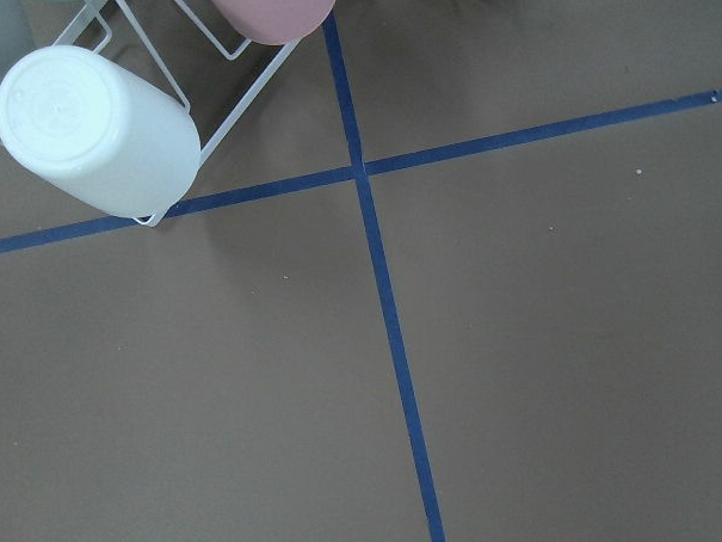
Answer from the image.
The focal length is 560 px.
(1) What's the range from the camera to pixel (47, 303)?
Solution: 40.0 centimetres
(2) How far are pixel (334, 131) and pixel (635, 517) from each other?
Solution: 35.4 centimetres
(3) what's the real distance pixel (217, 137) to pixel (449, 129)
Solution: 16.7 centimetres
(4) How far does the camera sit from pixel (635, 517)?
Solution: 39.8 centimetres
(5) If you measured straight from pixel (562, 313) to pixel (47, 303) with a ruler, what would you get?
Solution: 37.1 centimetres
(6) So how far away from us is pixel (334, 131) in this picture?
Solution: 40.3 centimetres
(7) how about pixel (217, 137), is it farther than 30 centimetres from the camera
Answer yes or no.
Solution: yes
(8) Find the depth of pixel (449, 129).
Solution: 40.3 centimetres
